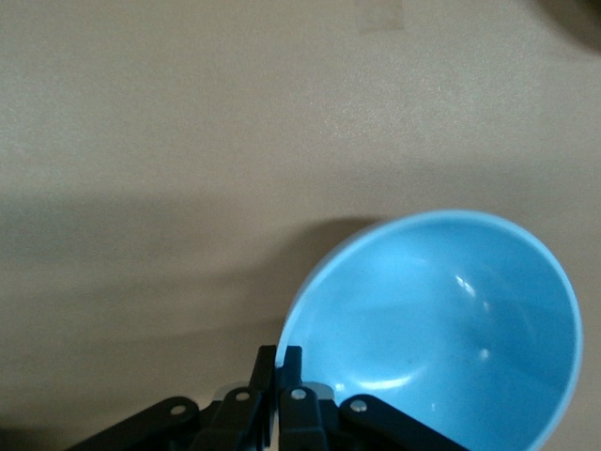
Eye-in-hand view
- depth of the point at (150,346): 18.4 centimeters
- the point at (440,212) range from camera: 15.0 centimeters
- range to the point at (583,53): 19.3 centimeters
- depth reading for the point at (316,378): 17.4 centimeters
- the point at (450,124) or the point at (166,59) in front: the point at (166,59)
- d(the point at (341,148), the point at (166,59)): 9.1 centimeters
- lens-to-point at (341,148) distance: 18.2 centimeters
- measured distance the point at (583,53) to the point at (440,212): 13.4 centimeters
